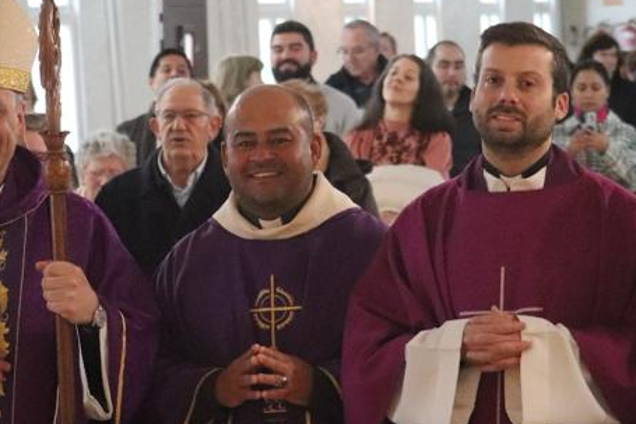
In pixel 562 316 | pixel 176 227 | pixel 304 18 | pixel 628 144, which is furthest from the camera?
pixel 304 18

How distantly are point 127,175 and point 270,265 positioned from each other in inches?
63.8

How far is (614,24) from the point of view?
23.2 metres

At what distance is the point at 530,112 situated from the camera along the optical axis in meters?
4.30

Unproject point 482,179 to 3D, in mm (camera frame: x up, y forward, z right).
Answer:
(74, 4437, 379)

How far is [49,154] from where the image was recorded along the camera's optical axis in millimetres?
4195

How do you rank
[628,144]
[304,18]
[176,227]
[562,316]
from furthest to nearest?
[304,18], [628,144], [176,227], [562,316]

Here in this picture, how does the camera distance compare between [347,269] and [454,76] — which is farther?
[454,76]

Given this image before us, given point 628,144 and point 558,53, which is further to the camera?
point 628,144

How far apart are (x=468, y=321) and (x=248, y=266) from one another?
0.62 metres

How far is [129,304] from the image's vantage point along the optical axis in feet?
14.7

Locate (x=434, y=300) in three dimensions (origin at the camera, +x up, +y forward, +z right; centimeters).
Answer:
(-20, 435, 26)

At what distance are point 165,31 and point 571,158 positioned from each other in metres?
8.95

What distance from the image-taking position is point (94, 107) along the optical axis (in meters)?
12.1

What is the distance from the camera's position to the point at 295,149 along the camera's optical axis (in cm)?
452

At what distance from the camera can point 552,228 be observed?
4.31m

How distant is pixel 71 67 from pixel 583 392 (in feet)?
26.6

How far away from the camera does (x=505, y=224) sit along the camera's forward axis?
4332mm

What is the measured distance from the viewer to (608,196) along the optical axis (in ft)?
14.3

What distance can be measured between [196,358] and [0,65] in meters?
0.83

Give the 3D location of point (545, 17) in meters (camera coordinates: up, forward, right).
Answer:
(2.29, 22.77, 2.69)

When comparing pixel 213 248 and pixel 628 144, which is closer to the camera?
pixel 213 248

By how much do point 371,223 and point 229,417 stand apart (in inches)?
23.0
